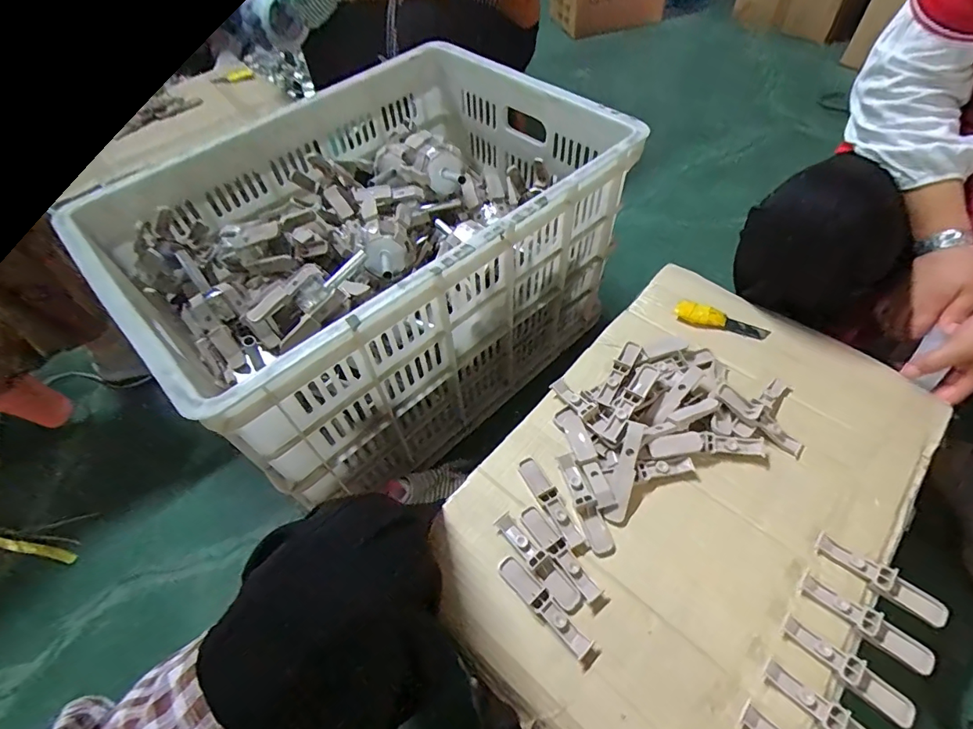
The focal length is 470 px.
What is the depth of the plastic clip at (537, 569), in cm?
42.9
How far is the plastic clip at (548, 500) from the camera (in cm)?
46.2
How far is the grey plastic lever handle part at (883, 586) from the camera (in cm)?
41.1
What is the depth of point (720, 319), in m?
0.579
